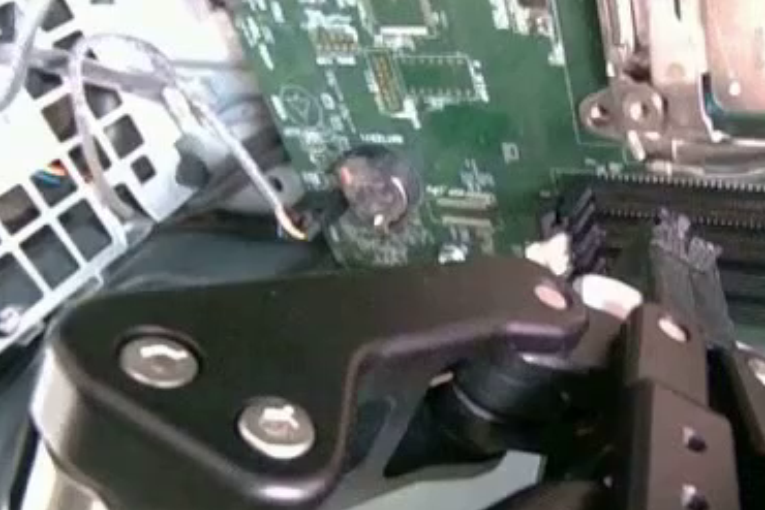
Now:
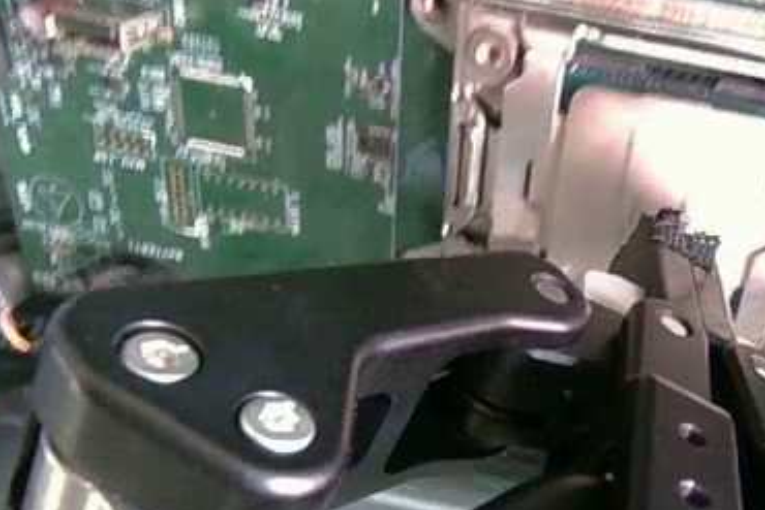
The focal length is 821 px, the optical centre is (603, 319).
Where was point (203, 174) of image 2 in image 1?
[400, 58]
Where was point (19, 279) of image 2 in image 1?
[297, 181]
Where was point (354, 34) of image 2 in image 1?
out of view
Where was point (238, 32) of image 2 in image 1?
out of view
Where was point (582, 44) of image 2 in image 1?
out of view
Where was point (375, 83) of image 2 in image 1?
out of view
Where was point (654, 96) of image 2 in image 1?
out of view
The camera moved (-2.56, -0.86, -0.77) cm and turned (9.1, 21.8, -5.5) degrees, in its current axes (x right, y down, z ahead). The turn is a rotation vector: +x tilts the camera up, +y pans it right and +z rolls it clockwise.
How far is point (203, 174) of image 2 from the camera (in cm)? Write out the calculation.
Same point in image 1: (400, 58)
Lens distortion: small
With the camera's turn undone = (400, 58) rotated by (-9.1, -21.8, 5.5) degrees = (58, 126)
Disparity in x = 58 − 203 = -145 px
Pixels from centre = 58 − 603 = -545 px
Depth = (focal length × move right − pixels from centre × move ahead) ÷ disparity = (821 × (-2.56) − (-545) × (-0.77)) ÷ (-145) = (-2101.76 − 419.65) ÷ (-145) = -2521.41 ÷ (-145) = 17.4 cm
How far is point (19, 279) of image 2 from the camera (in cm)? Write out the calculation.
Same point in image 1: (297, 181)
Lens distortion: too large to triangulate
Depth ≈ 20.0 cm
